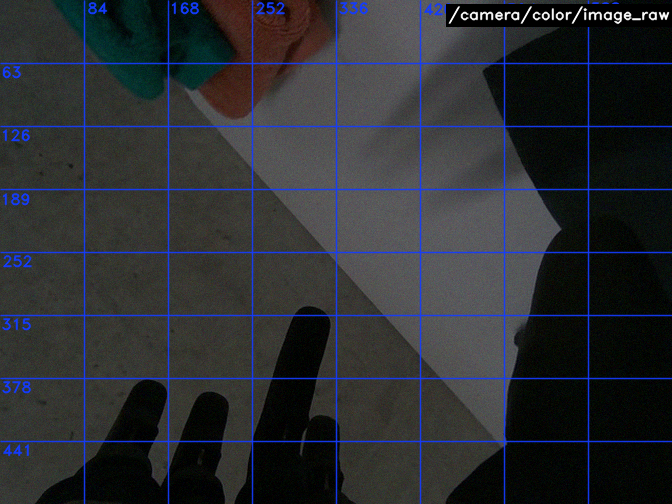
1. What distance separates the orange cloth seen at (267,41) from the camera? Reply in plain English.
9.8 inches.
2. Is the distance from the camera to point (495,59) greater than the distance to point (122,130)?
No.
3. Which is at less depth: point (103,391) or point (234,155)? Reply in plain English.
point (103,391)
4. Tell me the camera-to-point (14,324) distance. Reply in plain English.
Approximately 22.1 inches.
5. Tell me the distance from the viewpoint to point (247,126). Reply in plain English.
The camera is 22.6 inches from point (247,126).
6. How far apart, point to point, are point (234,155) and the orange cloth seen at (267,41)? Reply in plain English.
Somewhere around 18.1 inches.
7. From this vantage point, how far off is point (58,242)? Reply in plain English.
Approximately 23.3 inches.
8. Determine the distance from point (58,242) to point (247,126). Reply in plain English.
12.6 inches or so.
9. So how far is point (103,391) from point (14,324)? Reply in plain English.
Just about 5.9 inches.
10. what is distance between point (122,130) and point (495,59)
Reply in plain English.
It comes to 23.6 inches.
